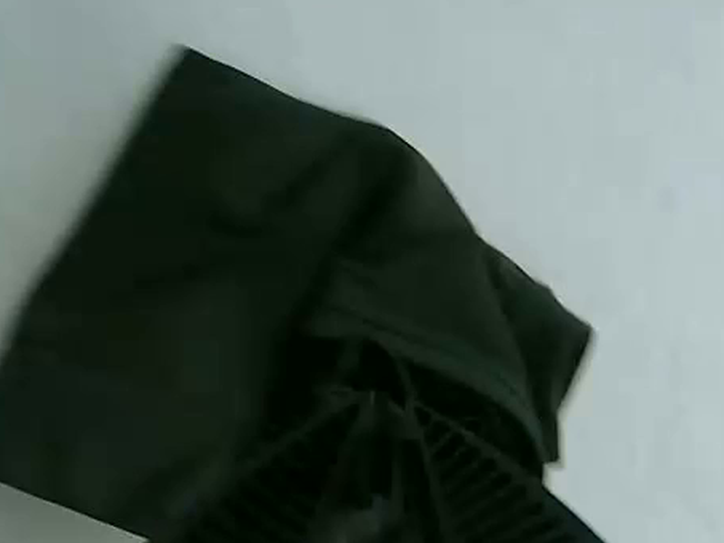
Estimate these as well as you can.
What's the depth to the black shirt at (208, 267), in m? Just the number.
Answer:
0.238
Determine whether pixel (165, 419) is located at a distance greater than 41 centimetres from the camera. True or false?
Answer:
False
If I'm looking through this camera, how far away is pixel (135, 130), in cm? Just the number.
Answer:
25.8
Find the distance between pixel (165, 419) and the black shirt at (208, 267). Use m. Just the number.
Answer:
0.049
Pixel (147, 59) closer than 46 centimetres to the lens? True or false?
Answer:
True
